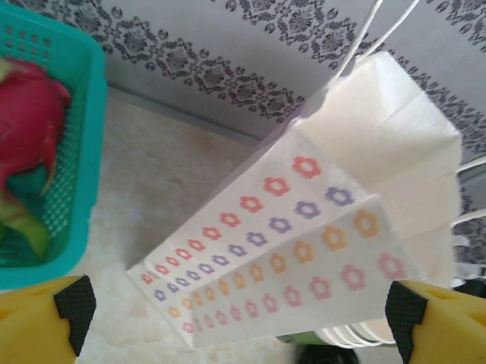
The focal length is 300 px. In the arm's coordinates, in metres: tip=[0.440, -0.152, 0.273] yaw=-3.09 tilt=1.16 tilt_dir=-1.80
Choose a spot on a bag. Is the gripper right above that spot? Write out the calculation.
Bag: pixel (318, 213)
Going straight down, the gripper lands at: (87, 358)
Error right in the image ~ 0.060 m
Error up in the image ~ 0.056 m
Image right, in the arm's axes = (cos(yaw), sin(yaw)) = (cos(-3.09), sin(-3.09)) = (-0.999, -0.052)
Image up, in the arm's axes = (-sin(yaw), cos(yaw)) = (0.052, -0.999)
Move = error right * image right + error up * image up = 0.060 * (-0.999, -0.052) + 0.056 * (0.052, -0.999) = (-0.057, -0.059) m
New position = tip + move = (0.440, -0.152) + (-0.057, -0.059) = (0.383, -0.211) m
Distance to move = sqrt((-0.057)**2 + (-0.059)**2) = 0.082 m
Lined up (within 0.02 m)? 0.082 >= 0.02, so no
